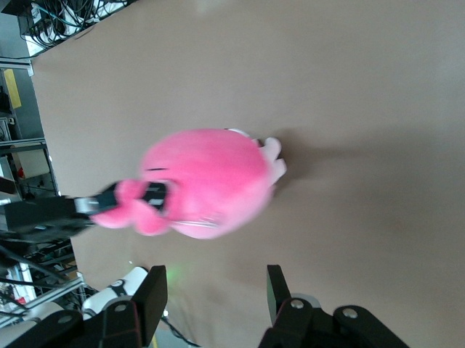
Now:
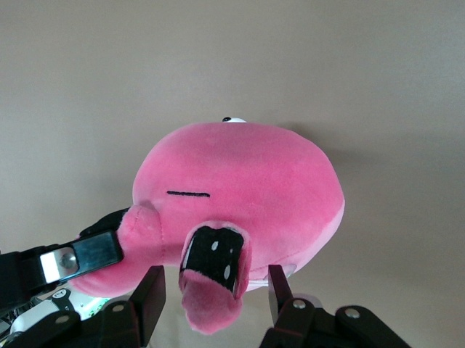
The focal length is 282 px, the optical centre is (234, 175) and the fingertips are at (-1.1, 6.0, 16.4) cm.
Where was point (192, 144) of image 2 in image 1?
[167, 142]
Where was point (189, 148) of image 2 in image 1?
[165, 144]
